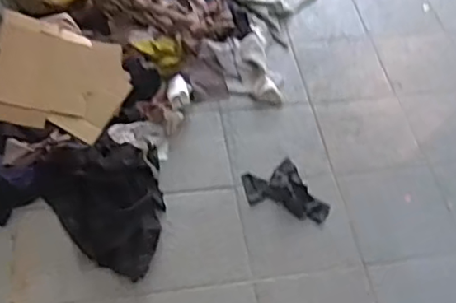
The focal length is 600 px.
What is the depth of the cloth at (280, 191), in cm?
164.9
